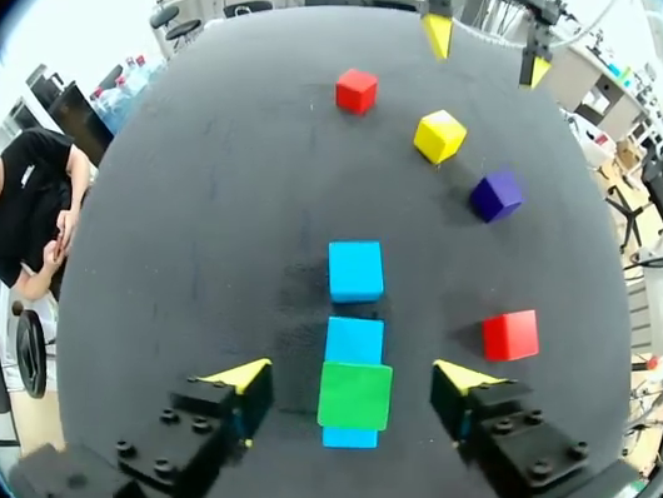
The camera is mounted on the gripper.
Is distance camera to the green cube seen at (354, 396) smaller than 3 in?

nope

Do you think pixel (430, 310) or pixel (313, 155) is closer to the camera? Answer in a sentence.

Of pixel (430, 310) and pixel (313, 155), the camera is closer to pixel (430, 310).

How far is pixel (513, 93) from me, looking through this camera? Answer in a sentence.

Looking through the camera, pixel (513, 93) is about 10.7 in away.

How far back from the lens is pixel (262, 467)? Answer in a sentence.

Pixel (262, 467) sits 5.2 in from the camera.

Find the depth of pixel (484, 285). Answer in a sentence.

By my estimate, pixel (484, 285) is 6.8 in from the camera.

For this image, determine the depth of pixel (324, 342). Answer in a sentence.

The range from the camera to pixel (324, 342) is 6.5 in.

